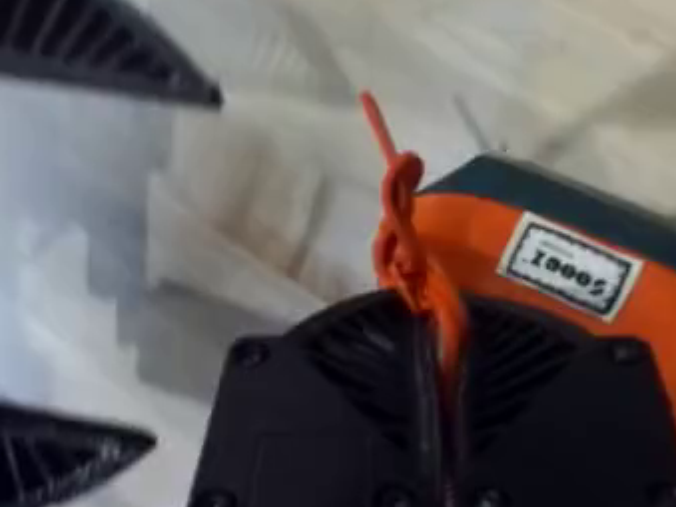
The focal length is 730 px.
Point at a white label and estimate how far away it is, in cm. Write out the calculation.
Location: (557, 262)
Edge pixels: (508, 241), (629, 293)
Span in the image = √((629 - 508)² + (293 - 241)²) = 132 px
Physical span ≈ 3.7 cm
Distance = focal length × physical span / span in the image = 730 × 3.7 / 132 = 20.5 cm
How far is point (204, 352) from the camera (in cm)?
31.1
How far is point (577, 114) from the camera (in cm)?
24.5
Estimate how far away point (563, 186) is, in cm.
24.8
